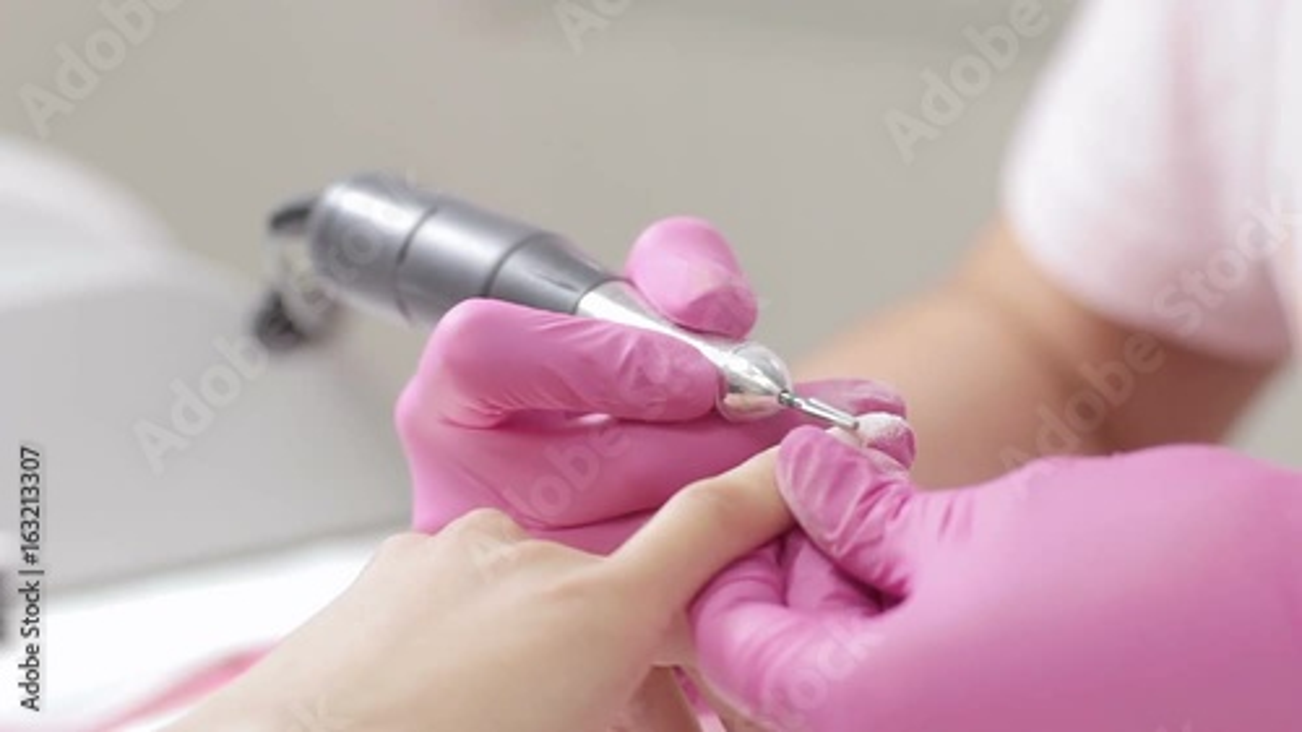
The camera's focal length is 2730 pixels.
depth to the manicure drill handpiece near column 514, row 269 (centimeters): 64
depth to the metal drill bit near column 818, row 410 (centimeters): 60
